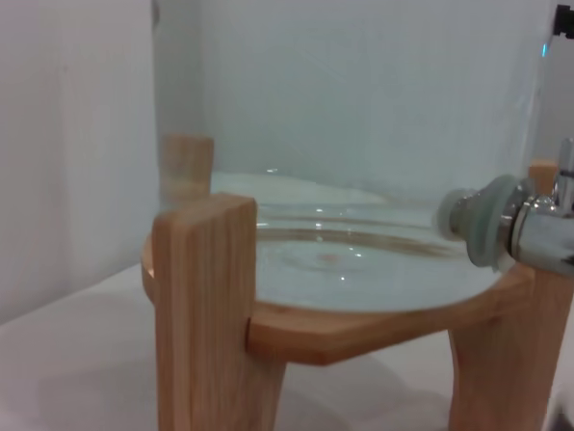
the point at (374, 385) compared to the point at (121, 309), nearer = The point at (374, 385).
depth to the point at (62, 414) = 30.5 cm.
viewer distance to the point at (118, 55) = 44.4 cm.
